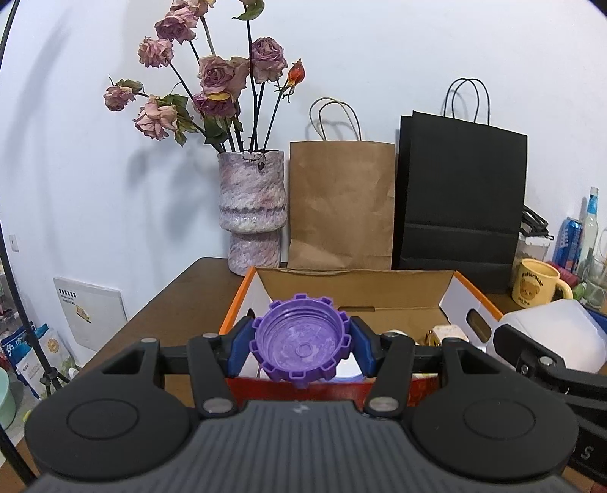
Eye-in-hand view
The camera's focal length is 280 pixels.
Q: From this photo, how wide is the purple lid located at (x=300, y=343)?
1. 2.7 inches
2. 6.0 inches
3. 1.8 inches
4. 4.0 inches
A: 3.
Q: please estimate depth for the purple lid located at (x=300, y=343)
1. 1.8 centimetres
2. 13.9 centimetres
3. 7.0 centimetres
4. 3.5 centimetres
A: 2.
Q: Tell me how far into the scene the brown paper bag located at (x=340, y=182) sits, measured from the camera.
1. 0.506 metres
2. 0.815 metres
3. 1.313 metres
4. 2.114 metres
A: 1.
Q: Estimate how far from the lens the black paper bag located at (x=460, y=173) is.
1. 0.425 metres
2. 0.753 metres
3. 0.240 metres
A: 1.
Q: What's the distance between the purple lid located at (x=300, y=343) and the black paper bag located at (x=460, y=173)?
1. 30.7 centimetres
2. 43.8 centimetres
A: 2.
